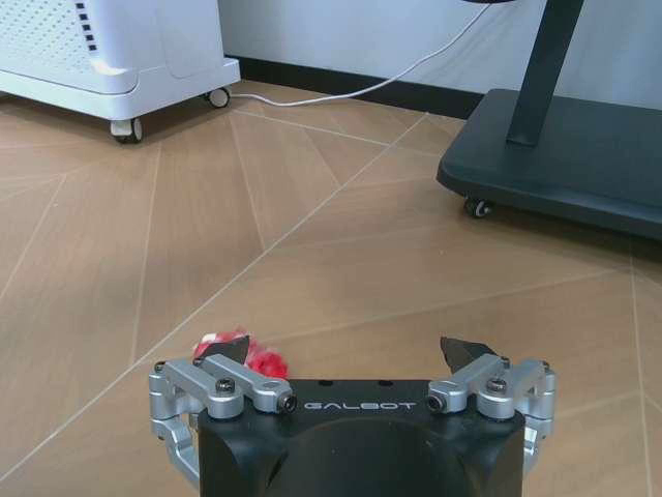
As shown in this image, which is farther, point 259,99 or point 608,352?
point 259,99

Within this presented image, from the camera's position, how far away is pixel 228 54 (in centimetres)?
112.8

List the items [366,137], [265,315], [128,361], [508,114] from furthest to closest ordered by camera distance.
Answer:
[366,137] → [508,114] → [265,315] → [128,361]

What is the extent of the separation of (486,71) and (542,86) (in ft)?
1.181

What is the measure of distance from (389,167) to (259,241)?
0.982ft

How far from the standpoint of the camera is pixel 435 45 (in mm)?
862

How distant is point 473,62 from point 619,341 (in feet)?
2.175

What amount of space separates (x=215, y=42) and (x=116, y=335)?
67.2 centimetres

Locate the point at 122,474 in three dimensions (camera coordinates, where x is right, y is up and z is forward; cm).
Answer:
(-14.4, -15.8, 28.2)

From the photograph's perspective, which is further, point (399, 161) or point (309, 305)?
point (399, 161)

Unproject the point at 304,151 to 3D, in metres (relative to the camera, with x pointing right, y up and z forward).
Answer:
(-0.040, 0.182, 0.743)

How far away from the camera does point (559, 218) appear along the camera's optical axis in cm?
56.8

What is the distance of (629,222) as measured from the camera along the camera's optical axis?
43.3 cm

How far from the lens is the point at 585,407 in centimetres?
33.2

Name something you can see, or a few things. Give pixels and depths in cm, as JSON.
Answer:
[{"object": "red-and-white wrapper", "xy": [271, 363], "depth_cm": 32.5}]

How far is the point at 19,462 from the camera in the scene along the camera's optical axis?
0.287m

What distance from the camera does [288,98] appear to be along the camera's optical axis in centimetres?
99.9

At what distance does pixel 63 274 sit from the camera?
452 millimetres
